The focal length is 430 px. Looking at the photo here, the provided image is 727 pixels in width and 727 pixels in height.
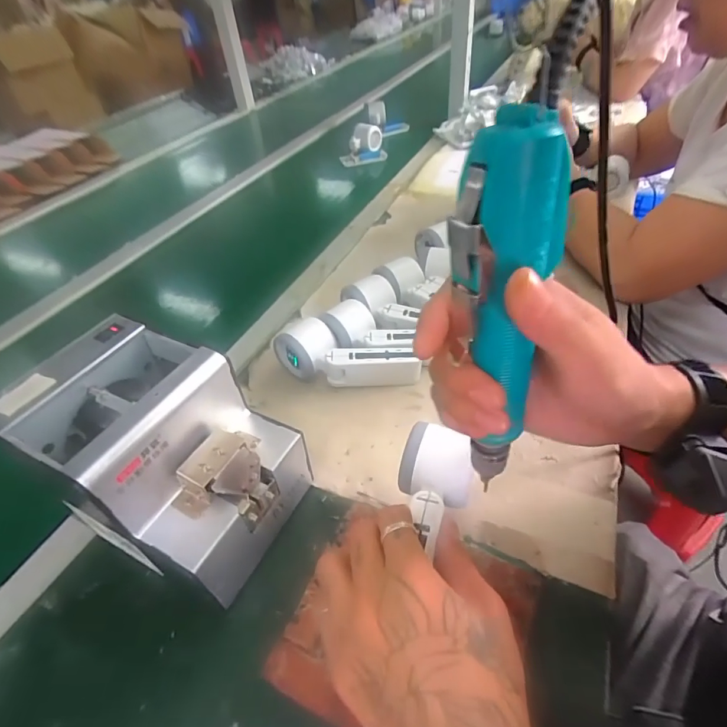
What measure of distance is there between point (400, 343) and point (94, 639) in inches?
14.26

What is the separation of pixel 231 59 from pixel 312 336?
1122mm

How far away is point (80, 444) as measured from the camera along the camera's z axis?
0.336 metres

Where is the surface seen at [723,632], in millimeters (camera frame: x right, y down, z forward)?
(321, 240, 381)

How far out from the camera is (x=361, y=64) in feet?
7.267

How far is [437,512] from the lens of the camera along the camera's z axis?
0.294m

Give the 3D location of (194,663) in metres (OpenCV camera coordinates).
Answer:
(-0.120, 0.213, 0.309)

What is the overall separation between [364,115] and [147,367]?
1131mm

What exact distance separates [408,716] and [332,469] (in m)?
0.230

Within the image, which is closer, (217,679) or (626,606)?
(217,679)

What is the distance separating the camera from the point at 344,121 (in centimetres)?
122.0

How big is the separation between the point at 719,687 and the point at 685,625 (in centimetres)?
6.3

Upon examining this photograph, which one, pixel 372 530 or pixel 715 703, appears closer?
pixel 372 530

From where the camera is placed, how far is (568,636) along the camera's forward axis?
41.5cm

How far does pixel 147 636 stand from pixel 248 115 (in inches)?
55.78

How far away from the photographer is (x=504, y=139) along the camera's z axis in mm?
159

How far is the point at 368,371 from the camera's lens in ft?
1.524

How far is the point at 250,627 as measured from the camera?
320mm

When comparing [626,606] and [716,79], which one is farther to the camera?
[716,79]

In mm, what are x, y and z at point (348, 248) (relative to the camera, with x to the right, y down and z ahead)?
(-24, -180, 689)

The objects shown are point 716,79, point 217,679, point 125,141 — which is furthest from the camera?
point 125,141

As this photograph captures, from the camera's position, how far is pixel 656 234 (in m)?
0.489

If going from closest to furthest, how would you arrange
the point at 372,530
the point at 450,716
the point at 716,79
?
the point at 450,716 < the point at 372,530 < the point at 716,79
